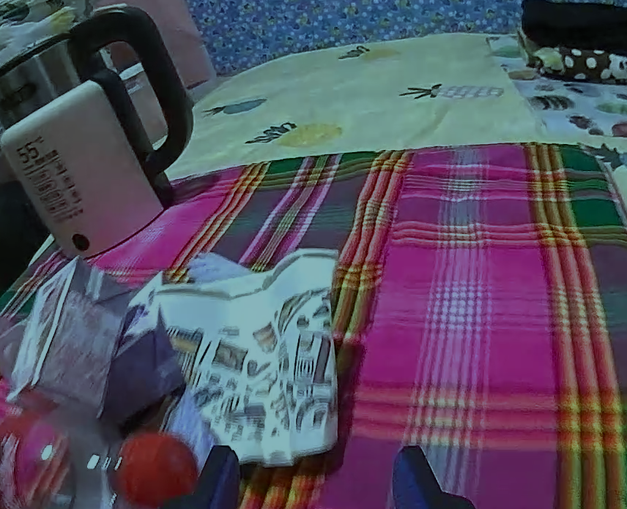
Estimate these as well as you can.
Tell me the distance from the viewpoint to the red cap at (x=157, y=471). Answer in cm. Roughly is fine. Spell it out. thirteen centimetres
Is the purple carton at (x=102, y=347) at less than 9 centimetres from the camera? no
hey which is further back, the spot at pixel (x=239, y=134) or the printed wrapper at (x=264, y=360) the spot at pixel (x=239, y=134)
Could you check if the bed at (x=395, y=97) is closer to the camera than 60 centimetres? no
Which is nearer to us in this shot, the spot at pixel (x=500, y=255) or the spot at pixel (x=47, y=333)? the spot at pixel (x=47, y=333)
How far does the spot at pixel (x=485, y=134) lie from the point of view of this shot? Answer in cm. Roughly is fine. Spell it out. sixty centimetres
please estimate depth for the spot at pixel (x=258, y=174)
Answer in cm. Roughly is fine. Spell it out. forty-four centimetres
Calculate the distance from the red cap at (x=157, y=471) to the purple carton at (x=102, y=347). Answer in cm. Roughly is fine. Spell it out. eight centimetres
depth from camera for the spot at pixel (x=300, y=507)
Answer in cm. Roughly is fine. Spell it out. sixteen centimetres
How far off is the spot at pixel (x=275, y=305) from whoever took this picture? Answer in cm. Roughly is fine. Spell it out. nineteen centimetres
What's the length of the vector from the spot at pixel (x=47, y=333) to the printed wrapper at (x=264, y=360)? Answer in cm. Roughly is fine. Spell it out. ten centimetres
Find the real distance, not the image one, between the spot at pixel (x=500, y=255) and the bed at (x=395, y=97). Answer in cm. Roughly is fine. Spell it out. sixty-five centimetres
